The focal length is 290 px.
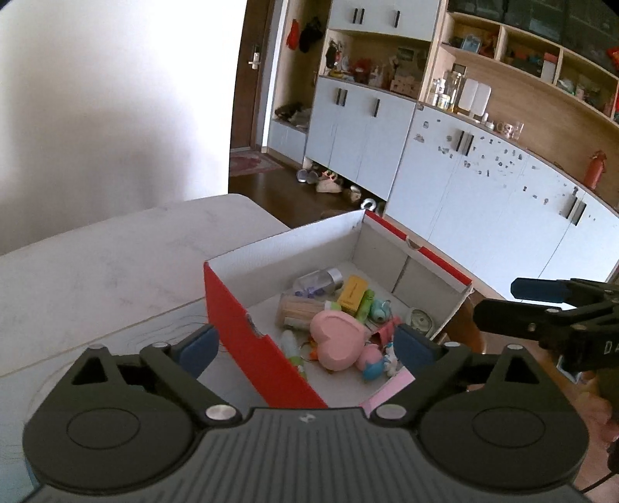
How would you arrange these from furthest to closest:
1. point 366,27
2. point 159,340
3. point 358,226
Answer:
point 366,27 > point 358,226 > point 159,340

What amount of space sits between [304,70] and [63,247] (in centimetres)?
298.8

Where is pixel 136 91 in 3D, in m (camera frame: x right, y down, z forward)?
(-0.656, -0.642, 0.831)

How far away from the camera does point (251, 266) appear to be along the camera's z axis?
349 millimetres

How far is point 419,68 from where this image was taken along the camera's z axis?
1.767 meters

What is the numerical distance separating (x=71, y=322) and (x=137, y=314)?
11.0 centimetres

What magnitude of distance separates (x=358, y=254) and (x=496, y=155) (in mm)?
1476

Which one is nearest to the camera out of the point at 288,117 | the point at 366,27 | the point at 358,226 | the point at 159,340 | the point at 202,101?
the point at 159,340

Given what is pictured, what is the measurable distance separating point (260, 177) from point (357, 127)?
100.2cm

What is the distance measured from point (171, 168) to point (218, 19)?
689 millimetres

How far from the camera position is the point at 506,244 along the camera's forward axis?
4.817ft

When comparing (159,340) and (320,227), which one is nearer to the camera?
(159,340)

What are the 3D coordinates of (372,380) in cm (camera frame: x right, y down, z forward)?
(8.1, 15.0, 32.8)

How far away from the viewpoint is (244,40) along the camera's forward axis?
2259mm

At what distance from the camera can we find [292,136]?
8.857ft

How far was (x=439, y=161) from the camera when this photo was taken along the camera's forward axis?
1663 mm

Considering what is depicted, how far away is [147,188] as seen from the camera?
1.113 m

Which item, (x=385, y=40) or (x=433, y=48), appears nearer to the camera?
(x=433, y=48)

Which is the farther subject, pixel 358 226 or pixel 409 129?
pixel 409 129

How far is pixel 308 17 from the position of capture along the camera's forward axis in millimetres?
2188

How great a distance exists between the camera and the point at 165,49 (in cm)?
79.2

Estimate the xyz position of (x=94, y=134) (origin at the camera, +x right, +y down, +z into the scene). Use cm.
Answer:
(-81.9, -47.8, 81.5)

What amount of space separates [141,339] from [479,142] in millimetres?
1853
